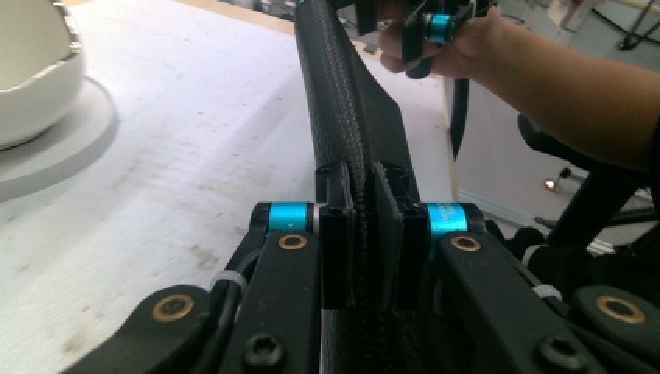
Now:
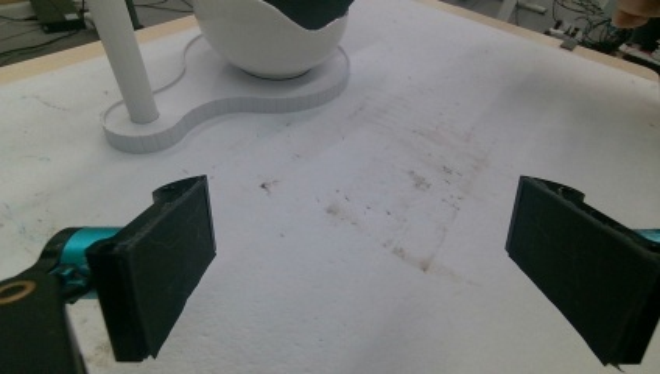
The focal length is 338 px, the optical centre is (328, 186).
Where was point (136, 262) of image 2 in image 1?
on the gripper
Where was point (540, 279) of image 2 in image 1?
on the gripper
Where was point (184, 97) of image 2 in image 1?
out of view
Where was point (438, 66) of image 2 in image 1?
[235, 92]
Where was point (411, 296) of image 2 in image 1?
out of view
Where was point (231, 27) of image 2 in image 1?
out of view
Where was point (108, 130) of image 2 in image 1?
out of view
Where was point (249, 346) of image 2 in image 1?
out of view
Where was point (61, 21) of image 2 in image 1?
out of view
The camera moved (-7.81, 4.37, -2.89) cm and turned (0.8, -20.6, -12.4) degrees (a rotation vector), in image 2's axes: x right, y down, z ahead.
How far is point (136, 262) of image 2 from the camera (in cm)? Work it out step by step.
Same point in image 1: it moves with the camera, so can't triangulate
Depth by eye ≈ 6.5 cm
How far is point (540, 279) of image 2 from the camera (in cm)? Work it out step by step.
Same point in image 1: it moves with the camera, so can't triangulate
Depth by eye ≈ 8.8 cm
